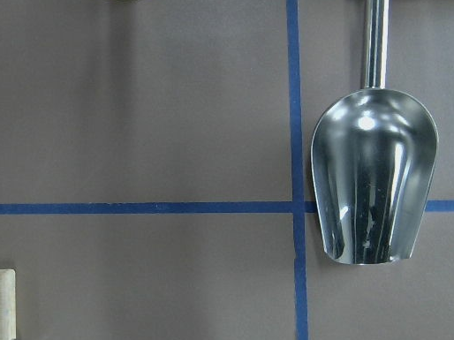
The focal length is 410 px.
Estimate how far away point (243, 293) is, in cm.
36.1
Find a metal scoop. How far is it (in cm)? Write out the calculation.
Pixel: (374, 177)
Edges: (334, 103), (433, 122)
Apparent size = √((433 − 334)² + (122 − 103)²) = 101 px
Physical size ≈ 7.7 cm
Depth = focal length × physical size ÷ apparent size = 410 × 7.7 ÷ 101 = 31.3 cm
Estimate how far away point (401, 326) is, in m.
0.35
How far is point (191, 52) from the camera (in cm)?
38.5
